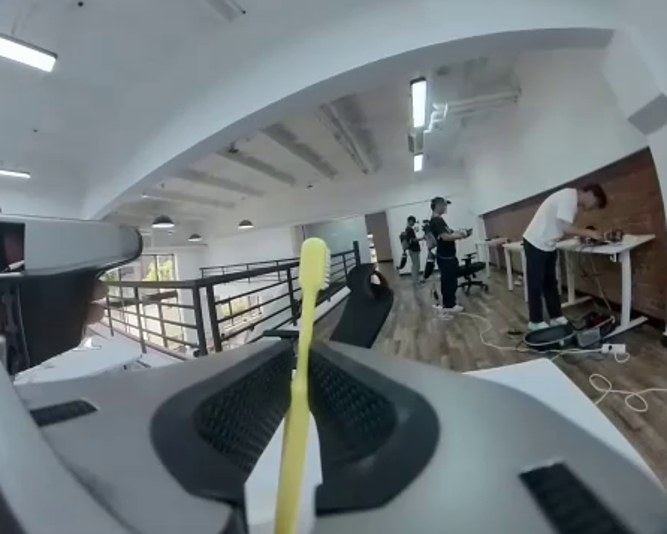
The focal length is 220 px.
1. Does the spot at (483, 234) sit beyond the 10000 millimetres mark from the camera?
no
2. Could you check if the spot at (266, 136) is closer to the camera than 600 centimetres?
yes
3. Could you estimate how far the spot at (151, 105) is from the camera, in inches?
64.0 inches
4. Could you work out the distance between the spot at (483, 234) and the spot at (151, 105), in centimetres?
660.6 centimetres
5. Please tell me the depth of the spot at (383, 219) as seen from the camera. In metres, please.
5.623 metres
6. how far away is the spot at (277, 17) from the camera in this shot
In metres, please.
1.047 metres
